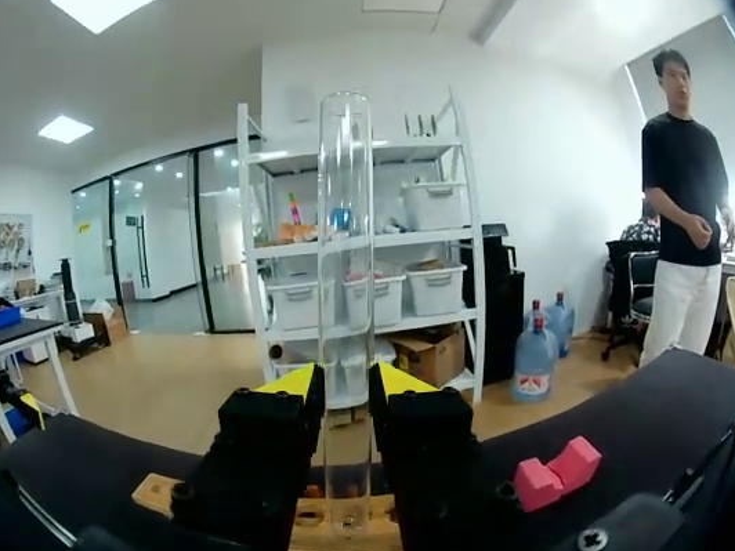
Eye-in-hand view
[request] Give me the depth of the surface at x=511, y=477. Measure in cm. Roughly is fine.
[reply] 22 cm
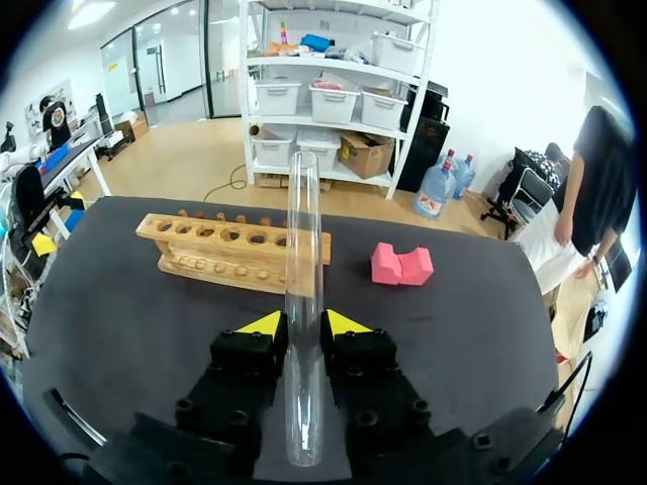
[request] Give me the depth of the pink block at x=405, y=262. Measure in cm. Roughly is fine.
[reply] 29 cm
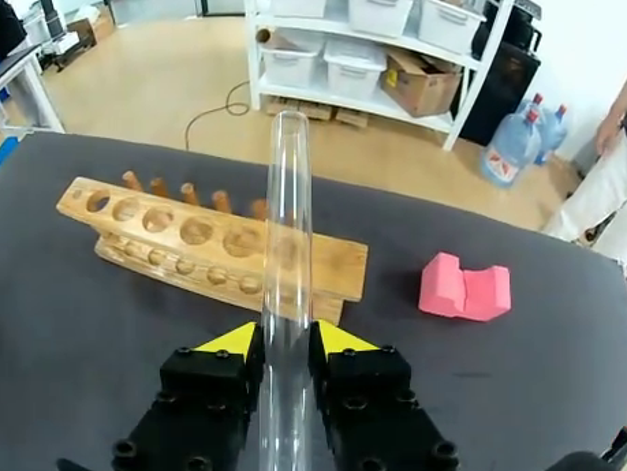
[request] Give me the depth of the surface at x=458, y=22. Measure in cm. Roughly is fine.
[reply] 85 cm
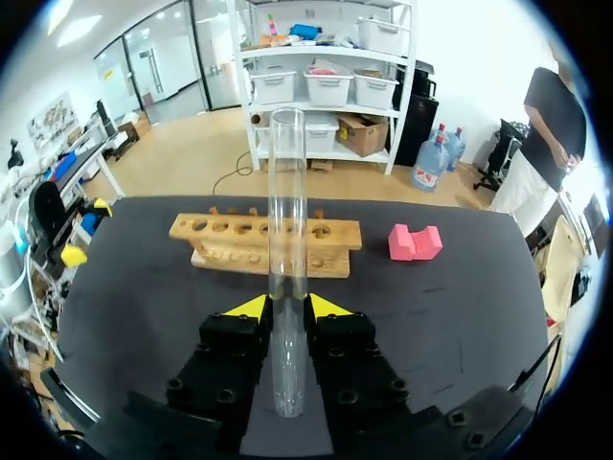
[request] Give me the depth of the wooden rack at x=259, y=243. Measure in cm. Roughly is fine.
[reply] 23 cm
